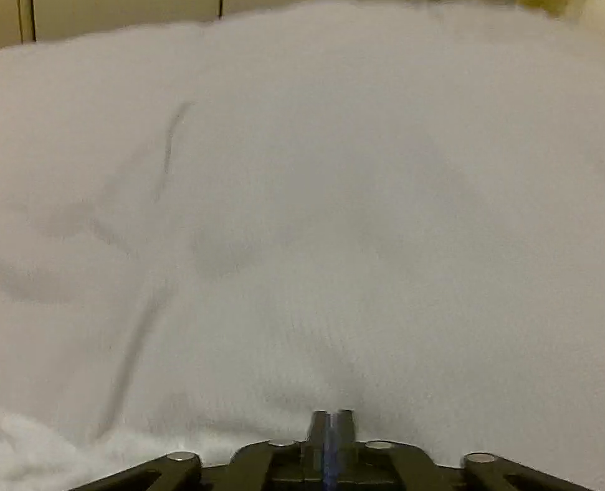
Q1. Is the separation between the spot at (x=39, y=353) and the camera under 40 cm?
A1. yep

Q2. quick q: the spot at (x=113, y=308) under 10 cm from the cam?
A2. nope

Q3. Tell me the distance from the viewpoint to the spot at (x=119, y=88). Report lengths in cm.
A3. 45.3

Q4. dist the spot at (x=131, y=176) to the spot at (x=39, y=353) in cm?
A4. 15.6

